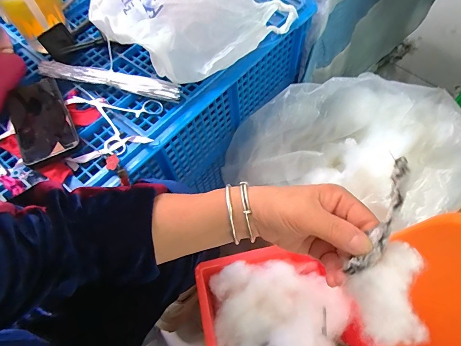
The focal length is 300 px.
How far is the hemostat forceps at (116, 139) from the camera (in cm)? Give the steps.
Opposite edges: (67, 105), (145, 105)
Actual span ≈ 12.7 cm
Apparent span = 145 - 67 = 78 px
Distance from the camera = focal length · actual span / apparent span = 300 · 12.7 / 78 = 48.8 cm
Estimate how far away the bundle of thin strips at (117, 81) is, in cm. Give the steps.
Opposite edges: (38, 65), (180, 94)
Actual span ≈ 23.6 cm
Apparent span = √((180 - 38)² + (94 - 65)²) = 145 px
Distance from the camera = focal length · actual span / apparent span = 300 · 23.6 / 145 = 48.8 cm
